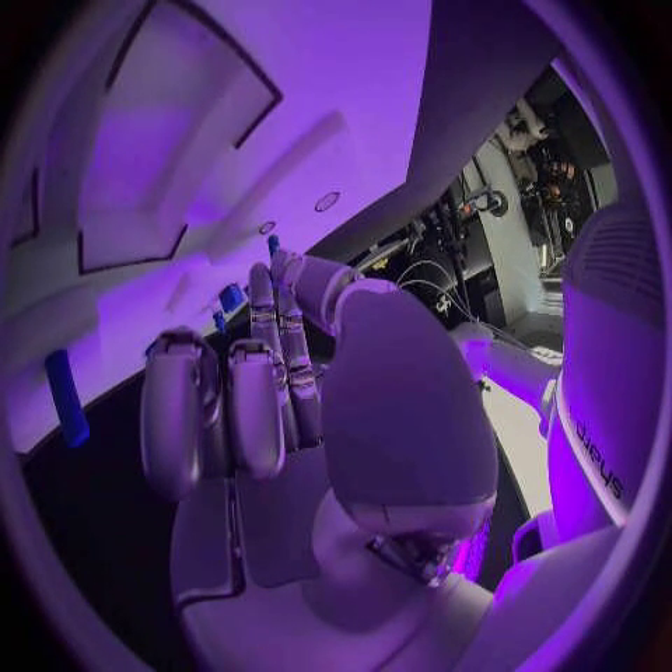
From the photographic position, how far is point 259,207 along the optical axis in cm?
9.9

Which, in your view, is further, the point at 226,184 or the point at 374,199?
the point at 374,199

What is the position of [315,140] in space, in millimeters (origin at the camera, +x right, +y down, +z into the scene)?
(-8, -80, 77)

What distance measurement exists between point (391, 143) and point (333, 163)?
0.163 ft

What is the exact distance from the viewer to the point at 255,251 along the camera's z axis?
5.74 inches

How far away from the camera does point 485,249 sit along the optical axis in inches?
43.37

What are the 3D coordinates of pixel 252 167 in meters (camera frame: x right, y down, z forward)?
(-0.036, -0.062, 0.069)

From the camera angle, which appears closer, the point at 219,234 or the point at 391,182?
the point at 219,234

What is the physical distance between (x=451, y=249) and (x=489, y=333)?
0.781 ft

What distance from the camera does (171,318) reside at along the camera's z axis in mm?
147

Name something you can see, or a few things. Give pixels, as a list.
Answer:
- blue peg (67, 396)

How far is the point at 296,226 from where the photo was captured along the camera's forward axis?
0.153 metres

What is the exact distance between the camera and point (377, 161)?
4.91 inches

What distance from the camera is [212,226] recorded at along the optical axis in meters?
0.085

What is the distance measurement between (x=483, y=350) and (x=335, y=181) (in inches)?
18.74

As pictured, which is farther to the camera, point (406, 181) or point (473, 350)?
point (473, 350)

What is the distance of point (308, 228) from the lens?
0.580 feet

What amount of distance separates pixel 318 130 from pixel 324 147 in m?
0.014
